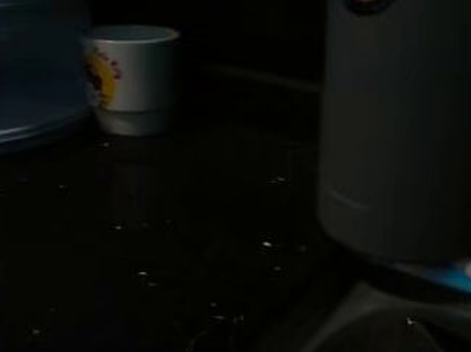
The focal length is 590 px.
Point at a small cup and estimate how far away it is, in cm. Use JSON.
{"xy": [128, 58], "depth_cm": 47.1}
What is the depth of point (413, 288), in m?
0.36
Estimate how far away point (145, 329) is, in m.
0.28
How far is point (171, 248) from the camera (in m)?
0.35
